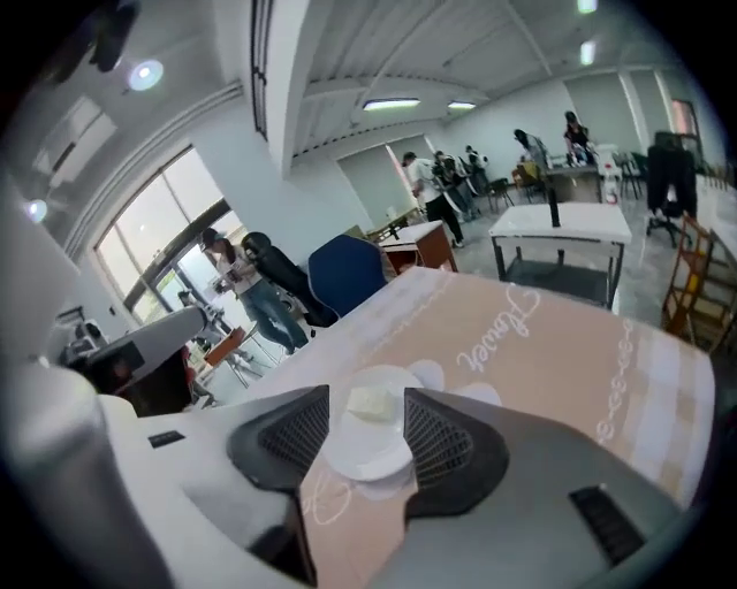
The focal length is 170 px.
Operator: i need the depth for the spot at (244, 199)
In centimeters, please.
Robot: 254.1 cm
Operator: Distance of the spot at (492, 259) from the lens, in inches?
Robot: 71.7 in
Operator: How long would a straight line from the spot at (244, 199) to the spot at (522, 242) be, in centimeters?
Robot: 390.5 cm
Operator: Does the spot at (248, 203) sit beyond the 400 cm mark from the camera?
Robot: no
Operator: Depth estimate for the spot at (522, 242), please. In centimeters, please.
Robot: 69.8 cm
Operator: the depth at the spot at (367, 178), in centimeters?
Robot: 351.0 cm
